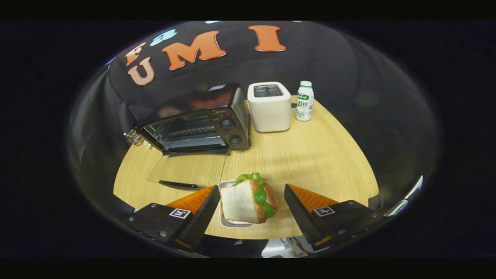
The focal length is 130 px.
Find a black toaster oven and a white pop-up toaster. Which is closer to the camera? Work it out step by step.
Black toaster oven: at (201, 120), depth ≈ 50.0 cm
White pop-up toaster: at (269, 106), depth ≈ 33.5 cm
Comparison: 33.5 < 50.0
Closer: white pop-up toaster
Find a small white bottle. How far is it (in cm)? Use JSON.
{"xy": [304, 100], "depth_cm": 37.2}
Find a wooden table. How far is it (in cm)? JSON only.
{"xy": [310, 155], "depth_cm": 34.0}
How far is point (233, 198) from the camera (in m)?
0.21
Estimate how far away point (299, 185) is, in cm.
29.5
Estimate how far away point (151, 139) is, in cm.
36.2
